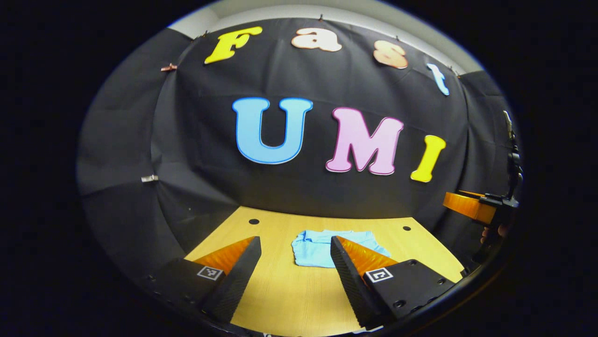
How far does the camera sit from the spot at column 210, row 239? I'd say 19.0 in.
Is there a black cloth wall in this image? Yep.
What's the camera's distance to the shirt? About 19.6 in.
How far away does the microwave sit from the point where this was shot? There isn't a microwave in this view.
